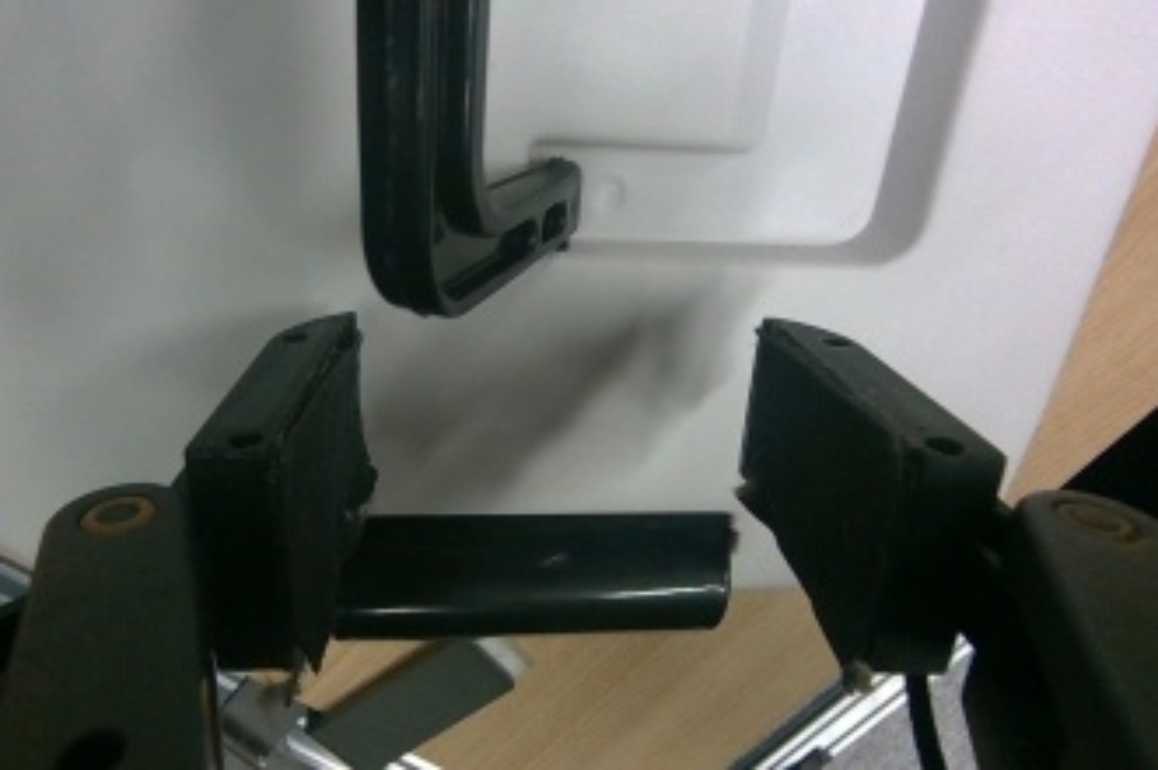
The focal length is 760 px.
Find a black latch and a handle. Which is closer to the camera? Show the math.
Black latch: pixel (533, 572), depth ≈ 12.9 cm
Handle: pixel (421, 124), depth ≈ 6.3 cm
Depths: 6.3 < 12.9
Closer: handle
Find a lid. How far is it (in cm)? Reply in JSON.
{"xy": [96, 194], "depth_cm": 10.5}
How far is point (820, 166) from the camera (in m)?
0.115
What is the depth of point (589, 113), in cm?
10.7
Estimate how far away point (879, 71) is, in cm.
11.0
